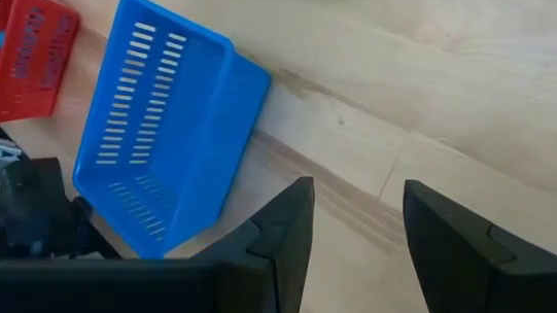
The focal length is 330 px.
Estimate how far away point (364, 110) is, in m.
0.205
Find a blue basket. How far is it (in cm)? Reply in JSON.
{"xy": [180, 91], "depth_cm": 27.5}
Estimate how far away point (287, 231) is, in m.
0.068
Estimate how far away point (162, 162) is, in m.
0.286
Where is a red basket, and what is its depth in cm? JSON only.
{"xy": [38, 22], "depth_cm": 31.8}
